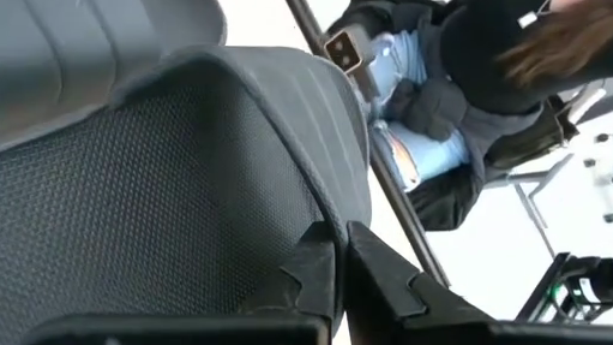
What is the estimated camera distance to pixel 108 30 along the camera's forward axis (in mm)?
147

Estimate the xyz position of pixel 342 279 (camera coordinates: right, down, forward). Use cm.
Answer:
(0.8, 2.4, 8.9)

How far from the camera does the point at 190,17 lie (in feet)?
0.662

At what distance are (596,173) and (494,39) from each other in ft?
7.147

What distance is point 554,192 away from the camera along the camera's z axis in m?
2.237

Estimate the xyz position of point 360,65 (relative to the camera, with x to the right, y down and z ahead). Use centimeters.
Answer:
(6.0, -12.0, 43.7)

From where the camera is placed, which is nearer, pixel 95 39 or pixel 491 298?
pixel 95 39

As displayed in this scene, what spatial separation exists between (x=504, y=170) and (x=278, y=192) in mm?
992

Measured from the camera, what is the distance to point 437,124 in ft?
2.894

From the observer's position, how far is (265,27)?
0.448 m

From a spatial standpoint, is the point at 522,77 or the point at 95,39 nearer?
the point at 95,39

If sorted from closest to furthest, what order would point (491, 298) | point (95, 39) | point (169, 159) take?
point (169, 159)
point (95, 39)
point (491, 298)

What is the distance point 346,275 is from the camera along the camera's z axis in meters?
0.086

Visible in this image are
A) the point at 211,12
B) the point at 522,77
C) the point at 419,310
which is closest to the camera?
the point at 419,310

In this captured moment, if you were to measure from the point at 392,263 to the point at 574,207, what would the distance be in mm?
2720

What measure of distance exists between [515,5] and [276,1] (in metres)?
0.647

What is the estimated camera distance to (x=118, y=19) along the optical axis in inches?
5.94

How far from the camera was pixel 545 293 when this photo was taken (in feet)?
1.858

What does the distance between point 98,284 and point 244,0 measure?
401 mm

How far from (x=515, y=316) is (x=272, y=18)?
521mm

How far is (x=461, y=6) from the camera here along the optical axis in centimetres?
93.1

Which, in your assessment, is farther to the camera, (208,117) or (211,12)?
(211,12)

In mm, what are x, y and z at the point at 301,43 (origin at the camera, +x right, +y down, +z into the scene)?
(-6, -156, 471)
